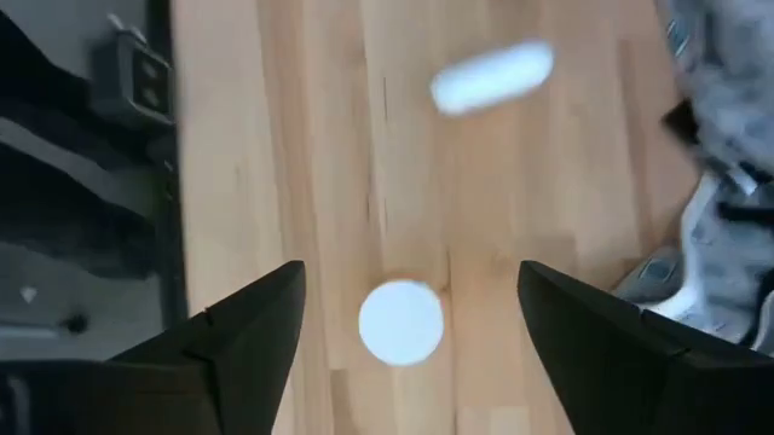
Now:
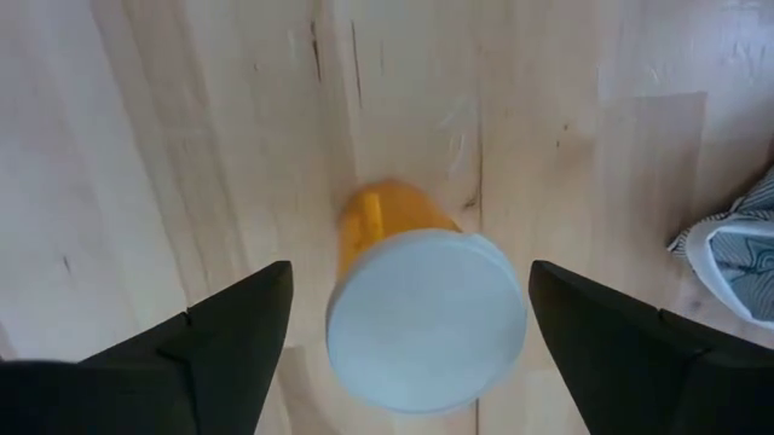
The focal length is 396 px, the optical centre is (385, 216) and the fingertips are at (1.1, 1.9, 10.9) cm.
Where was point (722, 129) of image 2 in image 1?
[588, 260]
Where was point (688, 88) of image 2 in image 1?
[562, 233]
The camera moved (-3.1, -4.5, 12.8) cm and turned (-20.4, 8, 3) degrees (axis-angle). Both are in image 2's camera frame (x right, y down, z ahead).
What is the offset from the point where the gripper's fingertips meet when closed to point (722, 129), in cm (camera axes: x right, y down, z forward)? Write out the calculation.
Same point in image 1: (588, 260)
Lens distortion: small
Corrected for the turn = (588, 260) rotated by (20.4, -8, -3) degrees = (525, 109)
Parallax in x = 525 - 722 = -197 px
Pixels from centre = 525 - 385 = 140 px
Depth = (focal length * move right - pixels from centre * move ahead) / parallax = (396 * (-3.1) - 140 * 12.8) / (-197) = (-1227.6 - 1792) / (-197) = -3019.6 / (-197) = 15.3 cm
Right of the camera ≈ 13.2 cm
Down from the camera ≈ -3.4 cm
Offset = (right, down, depth) - fingertips = (13.2, -3.4, 15.3) - (1.1, 1.9, 10.9) = (12.1, -5.3, 4.4) cm
If I closed now, would that point be between the fingertips? no
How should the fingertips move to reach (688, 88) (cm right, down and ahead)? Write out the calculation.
Same point in image 1: (562, 233)
Lens distortion: small
Corrected for the turn = (562, 233) rotated by (20.4, -8, -3) degrees = (503, 82)
Parallax in x = 503 - 688 = -185 px
Pixels from centre = 503 - 385 = 118 px
Depth = (focal length * move right - pixels from centre * move ahead) / parallax = (396 * (-3.1) - 118 * 12.8) / (-185) = (-1227.6 - 1510.4) / (-185) = -2738 / (-185) = 14.8 cm
Right of the camera ≈ 11.5 cm
Down from the camera ≈ -4.9 cm
Offset = (right, down, depth) - fingertips = (11.5, -4.9, 14.8) - (1.1, 1.9, 10.9) = (10.4, -6.8, 3.9) cm
If I closed now, would that point be between the fingertips? no
